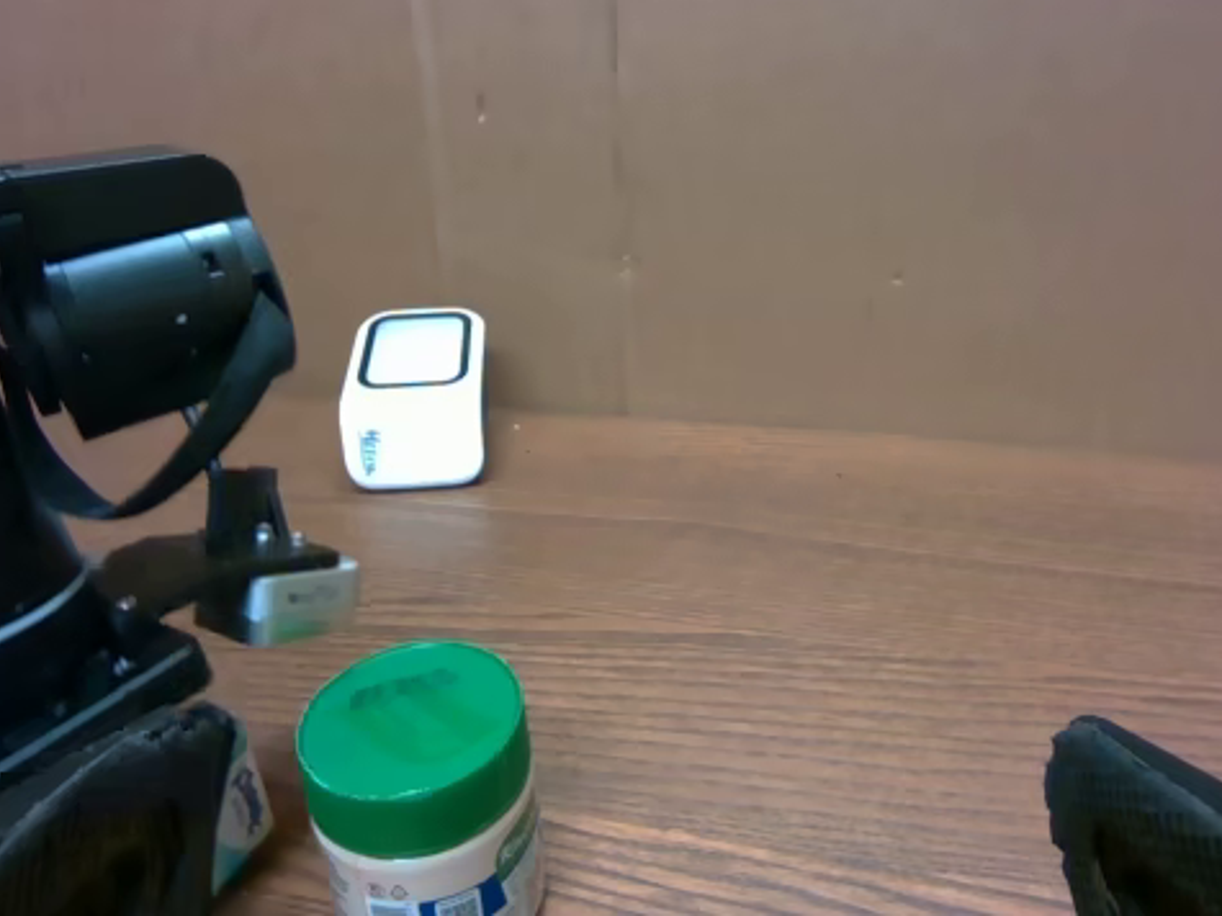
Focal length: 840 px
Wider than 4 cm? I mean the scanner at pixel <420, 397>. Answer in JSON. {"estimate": true}
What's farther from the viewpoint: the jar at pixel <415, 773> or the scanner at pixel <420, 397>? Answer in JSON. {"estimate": "scanner"}
